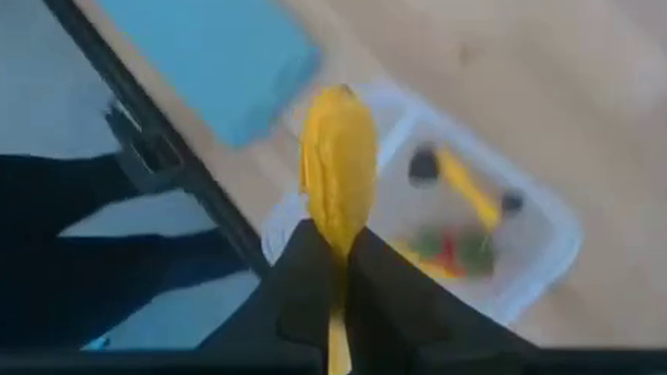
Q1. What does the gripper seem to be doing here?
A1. Moving a yellow object into or out of a container

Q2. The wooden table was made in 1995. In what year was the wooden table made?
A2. The wooden table was made in 1995.

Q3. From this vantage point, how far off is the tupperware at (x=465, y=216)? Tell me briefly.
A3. Around 0.396 m.

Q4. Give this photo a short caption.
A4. Gripper holding a yellow object above a plastic container

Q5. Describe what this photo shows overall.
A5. A blurry, tilted view from above shows a dark gripper holding a yellow object over a pale wooden surface. Below it is a clear or whitish plastic container with a few colourful items inside, and a flat light blue item lies nearby. Dark shapes against a grey-blue background are visible past the edge of the surface on the left.

